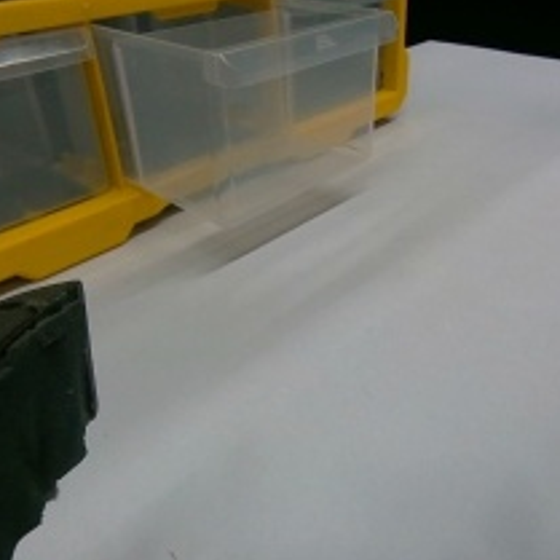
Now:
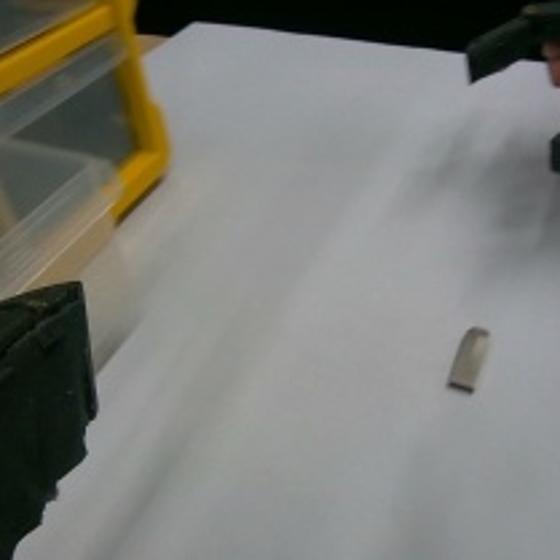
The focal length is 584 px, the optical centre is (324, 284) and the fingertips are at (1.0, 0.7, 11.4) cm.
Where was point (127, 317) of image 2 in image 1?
[353, 186]
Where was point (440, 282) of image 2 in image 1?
out of view
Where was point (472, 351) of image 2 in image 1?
out of view
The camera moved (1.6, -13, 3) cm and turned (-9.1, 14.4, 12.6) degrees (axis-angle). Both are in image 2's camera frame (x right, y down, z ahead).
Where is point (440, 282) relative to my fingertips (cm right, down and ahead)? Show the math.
Same point in image 1: out of view, so can't triangulate
Depth by eye ≈ 32.8 cm
Right of the camera = (x - centre x) * depth / focal length = (440 - 324) * 32.8 / 584 = 6.5 cm
Down from the camera = (y - centre y) * depth / focal length = (282 - 284) * 32.8 / 584 = -0.1 cm
Offset = (right, down, depth) - fingertips = (6.5, -0.1, 32.8) - (1.0, 0.7, 11.4) = (5.5, -0.8, 21.4) cm
Is that point where the fingertips would close? no
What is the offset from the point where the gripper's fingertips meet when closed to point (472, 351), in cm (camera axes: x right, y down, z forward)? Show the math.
Same point in image 1: out of view, so can't triangulate
Depth by eye ≈ 28.9 cm
Right of the camera = (x - centre x) * depth / focal length = (472 - 324) * 28.9 / 584 = 7.3 cm
Down from the camera = (y - centre y) * depth / focal length = (351 - 284) * 28.9 / 584 = 3.3 cm
Offset = (right, down, depth) - fingertips = (7.3, 3.3, 28.9) - (1.0, 0.7, 11.4) = (6.3, 2.6, 17.5) cm
Is that point where the fingertips would close? no
